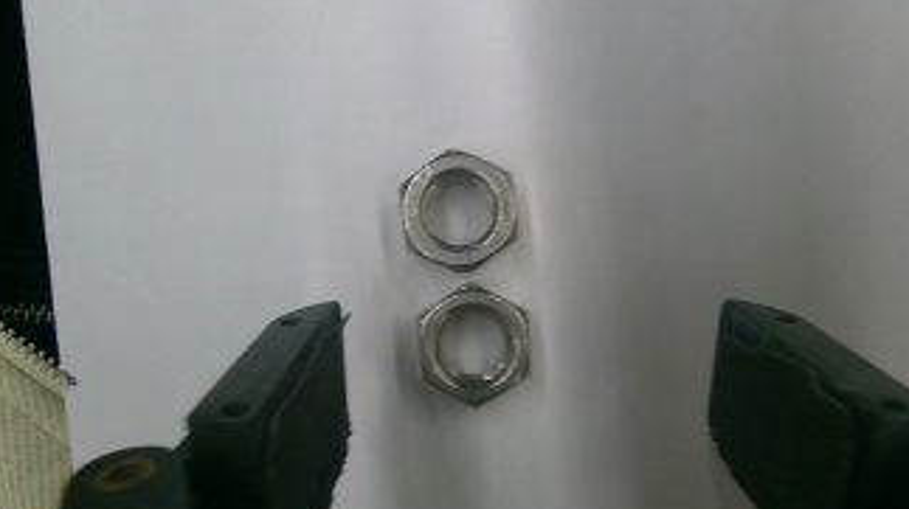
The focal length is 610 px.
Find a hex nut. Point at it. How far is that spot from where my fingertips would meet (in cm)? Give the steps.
Where the fingertips would meet: pixel (522, 339), depth ≈ 11.2 cm
Hex nut: pixel (474, 389), depth ≈ 12.0 cm
Forward = object depth − fingertip depth = 12.0 − 11.2 = 0.8 cm
Right of the fingertips ≈ -0.9 cm
Down from the fingertips ≈ 1.0 cm
Straight-line distance = √(forward² + right² + down²) = √(0.8² + (-0.9)² + 1.0²) = 1.6 cm
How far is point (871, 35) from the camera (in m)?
0.122
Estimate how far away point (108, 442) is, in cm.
12.4
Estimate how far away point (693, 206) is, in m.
0.123
